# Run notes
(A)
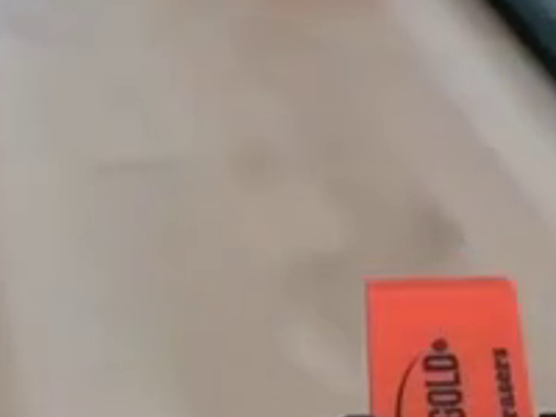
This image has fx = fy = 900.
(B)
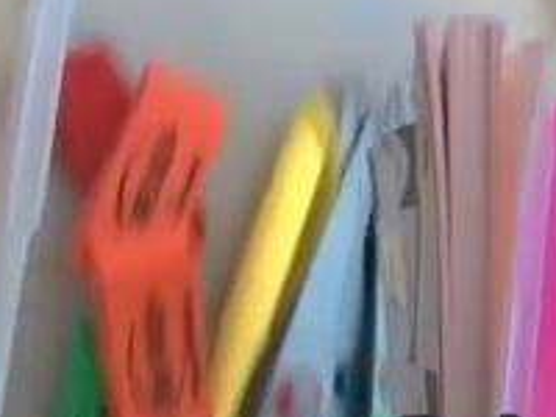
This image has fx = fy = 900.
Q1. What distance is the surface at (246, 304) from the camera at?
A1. 20.3 centimeters.

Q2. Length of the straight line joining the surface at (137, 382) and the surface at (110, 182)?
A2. 3.9 centimeters.

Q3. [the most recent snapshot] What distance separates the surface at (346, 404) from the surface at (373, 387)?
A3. 0.9 centimeters.

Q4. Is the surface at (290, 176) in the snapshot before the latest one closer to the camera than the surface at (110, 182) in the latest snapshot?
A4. Nope.

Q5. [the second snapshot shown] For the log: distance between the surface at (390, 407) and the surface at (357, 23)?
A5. 10.4 centimeters.

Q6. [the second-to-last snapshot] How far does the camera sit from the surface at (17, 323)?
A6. 31.5 centimeters.

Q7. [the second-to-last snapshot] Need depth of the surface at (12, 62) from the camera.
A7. 42.4 centimeters.

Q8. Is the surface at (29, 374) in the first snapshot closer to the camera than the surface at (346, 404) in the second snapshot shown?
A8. Nope.

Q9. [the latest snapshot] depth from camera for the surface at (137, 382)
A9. 17.6 centimeters.

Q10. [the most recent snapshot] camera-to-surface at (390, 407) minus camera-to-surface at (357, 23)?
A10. -3.5 centimeters.

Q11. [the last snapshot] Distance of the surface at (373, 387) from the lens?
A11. 21.4 centimeters.

